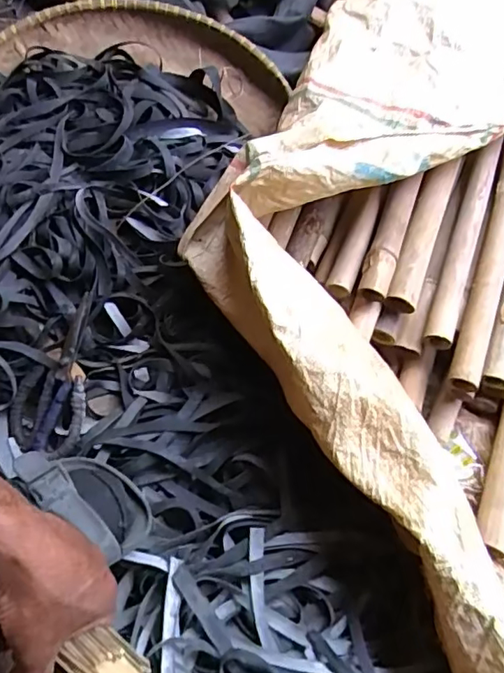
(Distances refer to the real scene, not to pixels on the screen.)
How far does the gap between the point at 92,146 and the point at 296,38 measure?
1.425 feet

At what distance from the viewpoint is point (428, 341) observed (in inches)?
27.21

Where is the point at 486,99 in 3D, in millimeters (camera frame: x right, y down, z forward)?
(343, -347, 786)

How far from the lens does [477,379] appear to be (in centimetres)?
65.0

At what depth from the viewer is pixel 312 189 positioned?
1.922ft

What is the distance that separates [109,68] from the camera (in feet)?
2.545

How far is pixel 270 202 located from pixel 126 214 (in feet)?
0.696

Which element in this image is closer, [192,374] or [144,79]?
[192,374]

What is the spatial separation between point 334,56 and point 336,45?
0.058 ft

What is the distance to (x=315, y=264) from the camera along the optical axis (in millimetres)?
717

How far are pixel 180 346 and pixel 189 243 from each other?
0.123 m

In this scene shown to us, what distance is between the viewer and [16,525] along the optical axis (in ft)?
1.206

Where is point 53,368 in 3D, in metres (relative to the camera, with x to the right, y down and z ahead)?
(-0.240, 0.037, 0.655)

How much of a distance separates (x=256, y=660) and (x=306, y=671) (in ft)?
0.144

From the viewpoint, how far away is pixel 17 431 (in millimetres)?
657

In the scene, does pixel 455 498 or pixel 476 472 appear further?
pixel 476 472

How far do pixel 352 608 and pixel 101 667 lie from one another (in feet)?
0.753

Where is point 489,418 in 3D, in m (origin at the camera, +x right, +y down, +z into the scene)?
(0.300, 0.100, 0.736)

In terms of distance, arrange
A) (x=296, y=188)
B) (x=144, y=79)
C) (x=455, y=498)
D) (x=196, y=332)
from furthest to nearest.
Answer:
(x=144, y=79) > (x=196, y=332) > (x=296, y=188) > (x=455, y=498)

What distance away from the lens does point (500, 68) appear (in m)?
0.826

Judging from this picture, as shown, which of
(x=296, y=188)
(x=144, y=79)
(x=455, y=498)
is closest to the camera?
(x=455, y=498)

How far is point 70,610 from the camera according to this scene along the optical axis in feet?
1.319

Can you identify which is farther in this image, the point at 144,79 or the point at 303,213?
the point at 144,79
